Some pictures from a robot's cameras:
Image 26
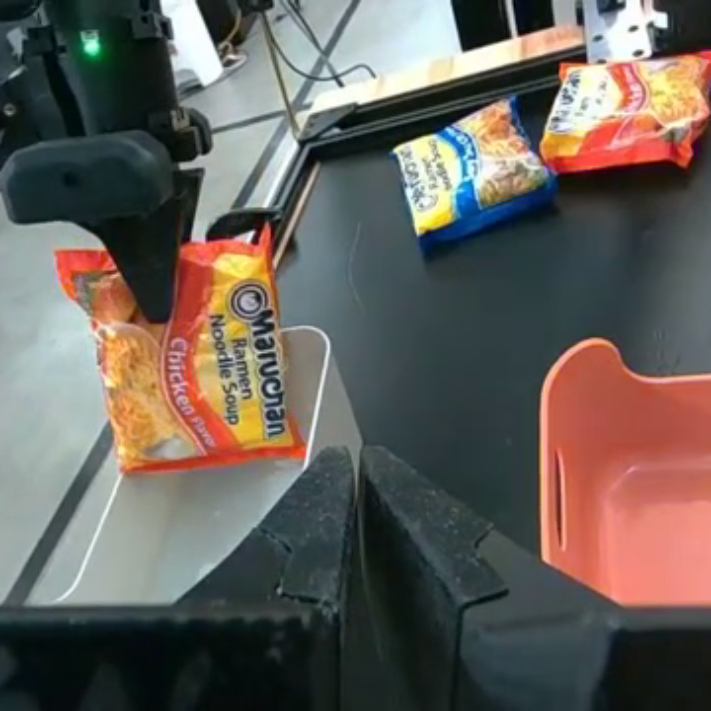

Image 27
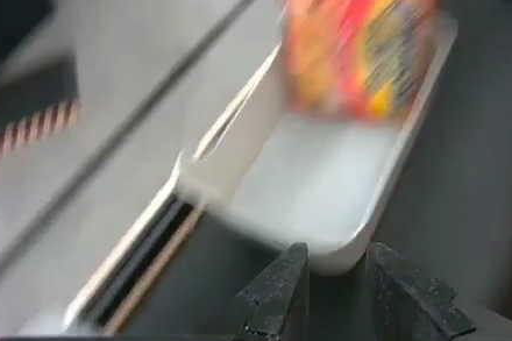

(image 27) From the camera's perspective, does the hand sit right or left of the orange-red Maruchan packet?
Left.
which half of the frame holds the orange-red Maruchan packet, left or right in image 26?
Left.
